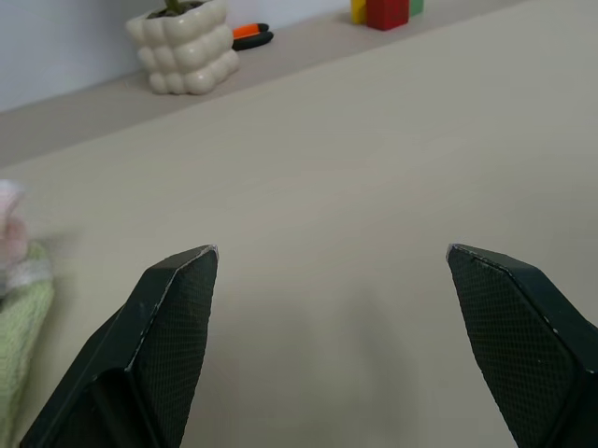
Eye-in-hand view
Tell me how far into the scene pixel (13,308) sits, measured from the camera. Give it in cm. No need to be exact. 16 cm
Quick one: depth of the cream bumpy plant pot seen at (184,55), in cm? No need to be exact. 38 cm
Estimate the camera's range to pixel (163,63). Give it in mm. 400 mm
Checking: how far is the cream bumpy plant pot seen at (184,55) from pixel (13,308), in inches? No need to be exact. 12 in
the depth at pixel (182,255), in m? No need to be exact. 0.09 m
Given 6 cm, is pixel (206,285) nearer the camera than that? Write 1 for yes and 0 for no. 0
